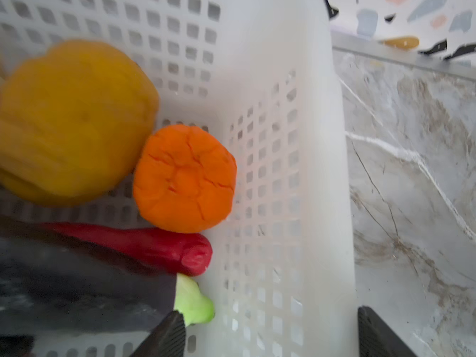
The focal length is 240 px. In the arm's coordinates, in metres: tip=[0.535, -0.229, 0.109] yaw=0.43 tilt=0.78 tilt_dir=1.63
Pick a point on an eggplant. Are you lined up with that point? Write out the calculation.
Eggplant: at (42, 287)
Where the gripper would land if lowered vertically: (240, 304)
Offset right in the picture ≈ -0.085 m
Offset up in the picture ≈ 0.014 m
Picture right, in the arm's axes = (cos(yaw), sin(yaw)) = (cos(0.43), sin(0.43)) = (0.909, 0.417)
Picture up, in the arm's axes = (-sin(yaw), cos(yaw)) = (-0.417, 0.909)
Move = offset right · picture right + offset up · picture up = -0.085 · (0.909, 0.417) + 0.014 · (-0.417, 0.909) = (-0.083, -0.023) m
Target = tip + move = (0.535, -0.229) + (-0.083, -0.023) = (0.452, -0.252) m
Length of the move = √((-0.083)² + (-0.023)²) = 0.086 m
Lined up (within 0.02 m)? 0.086 ≥ 0.02, so no
